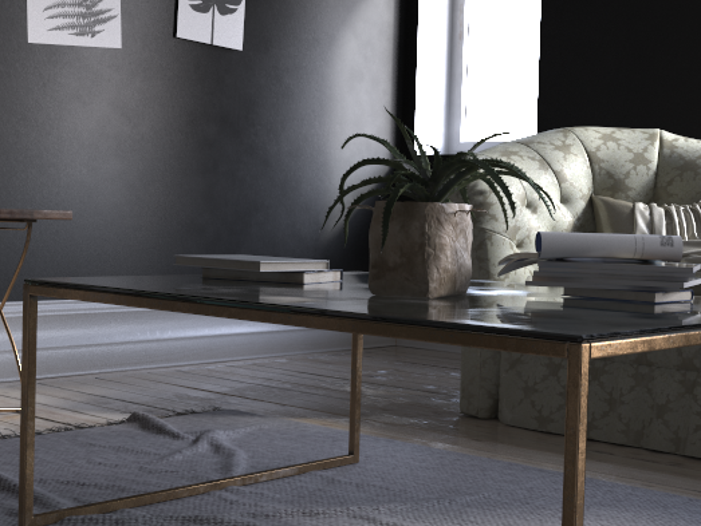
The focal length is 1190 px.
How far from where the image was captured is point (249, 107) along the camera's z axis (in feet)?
19.4

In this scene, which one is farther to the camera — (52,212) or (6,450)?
(52,212)

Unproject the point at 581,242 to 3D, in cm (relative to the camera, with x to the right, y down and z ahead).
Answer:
(48, -4, 244)

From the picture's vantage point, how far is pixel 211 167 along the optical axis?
18.8 feet

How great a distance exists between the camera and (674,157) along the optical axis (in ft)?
15.7

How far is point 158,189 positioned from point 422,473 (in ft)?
8.52

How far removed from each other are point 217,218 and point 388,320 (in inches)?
155

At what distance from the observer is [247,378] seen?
525 cm

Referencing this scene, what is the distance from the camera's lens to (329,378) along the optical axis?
532cm

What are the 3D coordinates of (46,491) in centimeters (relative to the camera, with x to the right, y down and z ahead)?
(-76, 58, 304)

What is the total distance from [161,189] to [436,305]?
3.53 meters

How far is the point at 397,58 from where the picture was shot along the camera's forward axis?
6.68 m

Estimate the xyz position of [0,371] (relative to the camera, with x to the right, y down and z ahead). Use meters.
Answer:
(-1.42, 0.44, 4.94)

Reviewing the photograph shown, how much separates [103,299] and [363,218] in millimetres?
4123

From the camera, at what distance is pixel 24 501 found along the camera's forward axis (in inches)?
105

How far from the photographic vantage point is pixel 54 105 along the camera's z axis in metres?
5.10

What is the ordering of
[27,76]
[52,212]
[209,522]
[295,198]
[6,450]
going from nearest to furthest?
1. [209,522]
2. [6,450]
3. [52,212]
4. [27,76]
5. [295,198]

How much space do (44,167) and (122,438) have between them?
172 cm

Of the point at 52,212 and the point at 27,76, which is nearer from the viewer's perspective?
the point at 52,212

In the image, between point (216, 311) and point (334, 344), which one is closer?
point (216, 311)

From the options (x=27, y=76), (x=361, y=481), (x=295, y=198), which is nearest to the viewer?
(x=361, y=481)

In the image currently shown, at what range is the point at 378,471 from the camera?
336cm

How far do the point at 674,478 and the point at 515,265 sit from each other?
1111mm
